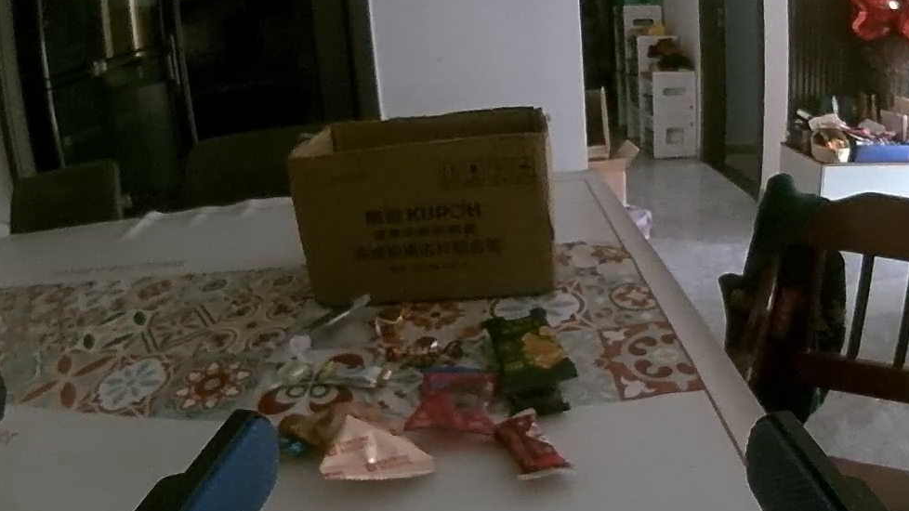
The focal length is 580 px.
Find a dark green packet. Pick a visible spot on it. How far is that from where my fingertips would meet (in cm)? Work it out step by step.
Where the fingertips would meet: at (518, 401), depth ~ 12.9 cm
Dark green packet: at (527, 347), depth ~ 41.0 cm
Forward = object depth - fingertip depth = 41.0 - 12.9 = 28.1 cm
Right of the fingertips ~ 0.9 cm
Down from the fingertips ~ 3.9 cm
Distance = sqrt(forward**2 + right**2 + down**2) = sqrt(28.1**2 + 0.9**2 + 3.9**2) = 28.4 cm
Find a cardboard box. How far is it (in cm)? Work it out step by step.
Pixel: (439, 204)
Edge pixels: (296, 219), (549, 198)
Apparent size = sqrt((549 - 296)**2 + (219 - 198)**2) = 254 px
Actual size ~ 22.8 cm
Distance = focal length * actual size / apparent size = 580 * 22.8 / 254 = 52.1 cm
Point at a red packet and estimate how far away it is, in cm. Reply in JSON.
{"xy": [521, 436], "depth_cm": 32.7}
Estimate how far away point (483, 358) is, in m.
0.442
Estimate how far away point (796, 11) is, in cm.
224.1
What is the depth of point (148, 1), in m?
1.531
